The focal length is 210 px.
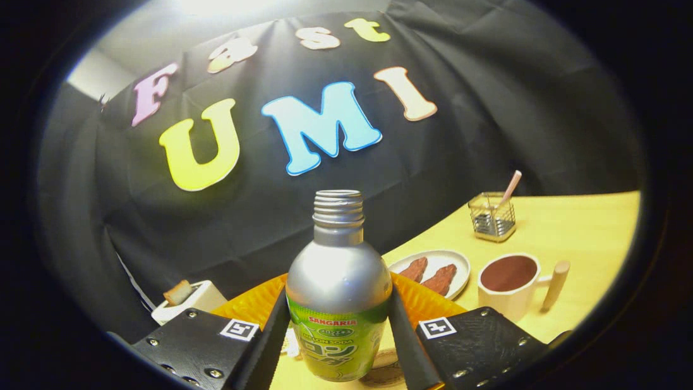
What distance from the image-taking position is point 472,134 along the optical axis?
74.7 centimetres

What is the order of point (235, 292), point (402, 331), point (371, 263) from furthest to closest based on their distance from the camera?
point (235, 292), point (371, 263), point (402, 331)

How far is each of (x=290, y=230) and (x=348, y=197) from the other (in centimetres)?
51.4

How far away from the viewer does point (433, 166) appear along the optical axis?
0.683 m

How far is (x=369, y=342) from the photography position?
9.8 cm

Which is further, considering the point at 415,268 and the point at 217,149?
the point at 217,149

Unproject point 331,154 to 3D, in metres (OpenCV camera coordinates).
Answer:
(-0.045, -0.139, 0.607)

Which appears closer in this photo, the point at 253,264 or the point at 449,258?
the point at 449,258

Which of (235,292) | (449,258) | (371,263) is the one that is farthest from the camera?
(235,292)

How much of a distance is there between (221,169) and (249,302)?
57.0 centimetres

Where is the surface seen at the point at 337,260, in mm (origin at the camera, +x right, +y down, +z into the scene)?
(-4, 37, 99)

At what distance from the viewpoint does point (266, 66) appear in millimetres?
573

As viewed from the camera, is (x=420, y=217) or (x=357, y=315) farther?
(x=420, y=217)

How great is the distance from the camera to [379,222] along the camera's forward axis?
0.631 m

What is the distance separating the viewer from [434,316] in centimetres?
7.9

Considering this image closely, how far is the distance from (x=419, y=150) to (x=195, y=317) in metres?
0.735

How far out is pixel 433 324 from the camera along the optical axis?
66 mm

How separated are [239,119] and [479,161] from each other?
3.054 feet

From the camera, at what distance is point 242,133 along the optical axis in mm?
553

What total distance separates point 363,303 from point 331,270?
0.026 meters

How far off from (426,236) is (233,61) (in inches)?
39.29

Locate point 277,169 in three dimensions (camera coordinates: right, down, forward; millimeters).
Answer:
(-199, -86, 574)

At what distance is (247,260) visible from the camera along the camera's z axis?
1.794ft
